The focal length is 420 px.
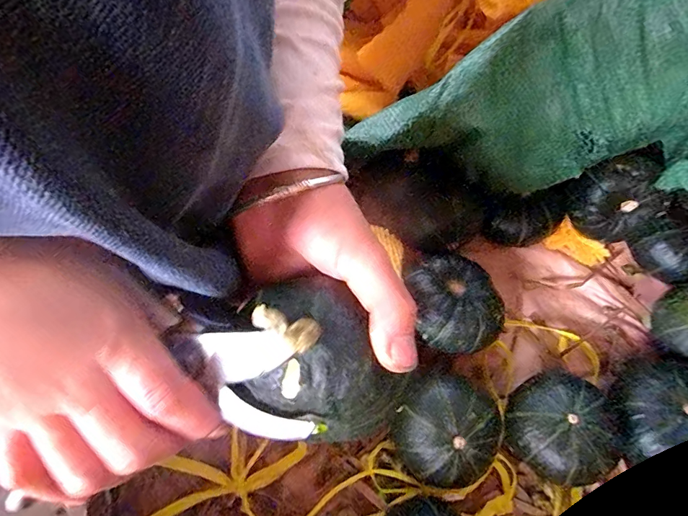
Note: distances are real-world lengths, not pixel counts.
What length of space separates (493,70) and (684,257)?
10.83 inches

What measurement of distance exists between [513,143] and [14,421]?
39.4cm

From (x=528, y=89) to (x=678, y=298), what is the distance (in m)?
0.253

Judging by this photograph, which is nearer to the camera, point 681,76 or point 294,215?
point 294,215

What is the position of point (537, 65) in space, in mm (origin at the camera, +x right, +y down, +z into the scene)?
(162, -161, 351)

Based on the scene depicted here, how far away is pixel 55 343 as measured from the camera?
0.528 ft

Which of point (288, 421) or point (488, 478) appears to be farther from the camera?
point (488, 478)

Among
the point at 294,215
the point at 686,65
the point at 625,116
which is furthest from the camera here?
the point at 625,116

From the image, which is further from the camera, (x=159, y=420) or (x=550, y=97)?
(x=550, y=97)

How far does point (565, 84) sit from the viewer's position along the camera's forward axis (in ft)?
1.171

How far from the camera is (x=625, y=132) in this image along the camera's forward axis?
1.180ft

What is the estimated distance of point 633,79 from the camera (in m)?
0.334

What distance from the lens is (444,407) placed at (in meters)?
0.344

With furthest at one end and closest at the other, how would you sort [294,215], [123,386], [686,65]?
[686,65]
[294,215]
[123,386]

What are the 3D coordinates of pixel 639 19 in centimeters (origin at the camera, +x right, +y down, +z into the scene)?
(21.8, -17.7, 31.0)

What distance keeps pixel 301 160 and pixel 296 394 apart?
11.0 cm

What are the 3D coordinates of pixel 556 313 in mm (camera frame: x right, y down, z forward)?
(229, 60, 452)

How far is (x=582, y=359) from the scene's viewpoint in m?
0.419

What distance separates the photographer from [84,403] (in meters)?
0.166

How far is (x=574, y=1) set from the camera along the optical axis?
322 millimetres

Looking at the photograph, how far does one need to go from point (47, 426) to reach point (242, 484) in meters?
0.230

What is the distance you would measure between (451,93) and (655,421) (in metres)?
0.329

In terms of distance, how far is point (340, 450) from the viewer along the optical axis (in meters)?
0.382
